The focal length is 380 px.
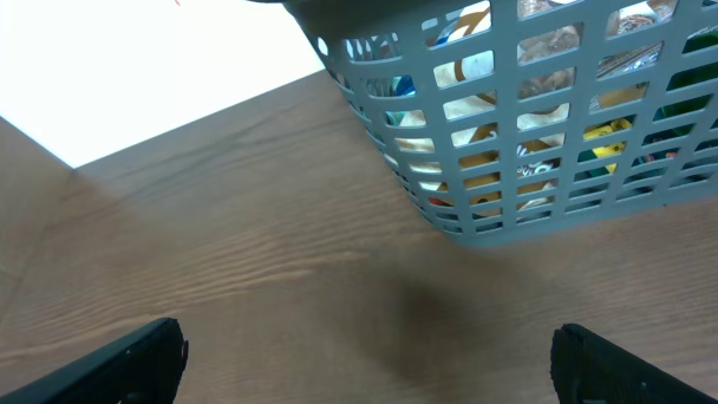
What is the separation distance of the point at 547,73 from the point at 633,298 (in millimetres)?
202

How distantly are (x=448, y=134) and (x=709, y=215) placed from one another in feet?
0.836

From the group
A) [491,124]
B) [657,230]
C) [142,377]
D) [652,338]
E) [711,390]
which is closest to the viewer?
[142,377]

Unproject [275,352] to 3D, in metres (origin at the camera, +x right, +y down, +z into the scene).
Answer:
(-0.077, 0.140, 0.356)

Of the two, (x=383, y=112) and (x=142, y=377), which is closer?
(x=142, y=377)

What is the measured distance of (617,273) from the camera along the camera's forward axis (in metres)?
0.296

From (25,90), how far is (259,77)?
0.348 meters

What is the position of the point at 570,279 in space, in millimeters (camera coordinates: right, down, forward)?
(172, 63, 304)

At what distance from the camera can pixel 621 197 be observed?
0.942ft

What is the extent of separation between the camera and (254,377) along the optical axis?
0.349 m

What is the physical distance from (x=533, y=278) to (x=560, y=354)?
24.6 cm

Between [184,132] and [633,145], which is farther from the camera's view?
[184,132]

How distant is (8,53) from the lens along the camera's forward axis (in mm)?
545

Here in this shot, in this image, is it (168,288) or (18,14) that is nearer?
(168,288)

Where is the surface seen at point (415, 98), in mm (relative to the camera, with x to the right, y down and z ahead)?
(27, -49, 181)

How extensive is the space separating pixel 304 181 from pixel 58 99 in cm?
44.1

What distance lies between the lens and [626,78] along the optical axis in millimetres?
177

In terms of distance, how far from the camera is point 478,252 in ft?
1.134

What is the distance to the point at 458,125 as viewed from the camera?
19.7cm

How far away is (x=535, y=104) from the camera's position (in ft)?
0.615

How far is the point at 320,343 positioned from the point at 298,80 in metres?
0.425

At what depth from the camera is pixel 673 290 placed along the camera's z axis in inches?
10.84

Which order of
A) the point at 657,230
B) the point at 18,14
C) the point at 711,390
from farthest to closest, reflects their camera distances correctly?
the point at 18,14, the point at 657,230, the point at 711,390
